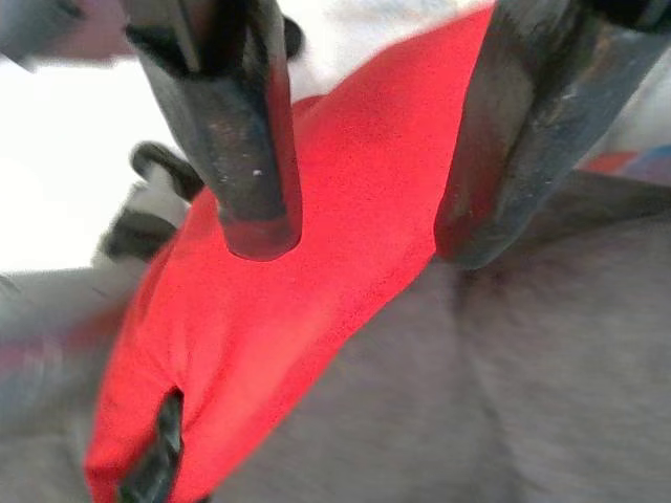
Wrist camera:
Who is nearer to the camera, pixel (x=584, y=267) or pixel (x=302, y=435)? Answer in JSON.
Answer: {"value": "pixel (x=584, y=267)"}
Who is nearer to the camera, pixel (x=520, y=123) or pixel (x=309, y=68)? Answer in JSON.
Answer: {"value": "pixel (x=520, y=123)"}
Who is nearer to the camera, pixel (x=406, y=465) or pixel (x=569, y=379)? Answer in JSON.
Answer: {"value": "pixel (x=569, y=379)"}
Distance from camera to pixel (x=41, y=446): does it exceed 0.26 metres? Answer in JSON.
Answer: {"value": true}
